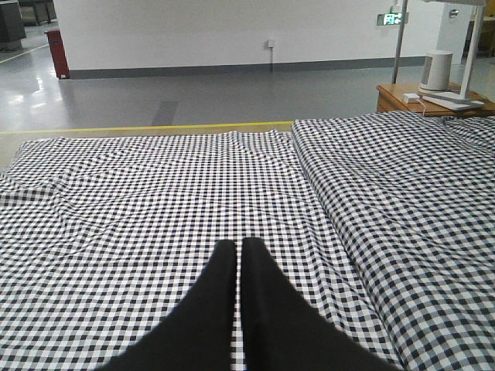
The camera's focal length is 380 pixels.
Query: Pulling the white lamp toward the side edge of the photo it's closest to: left or right?
Result: right
Query: If this photo were printed and then turned round through a full circle, which side would the white lamp be on, right or left?
Result: right
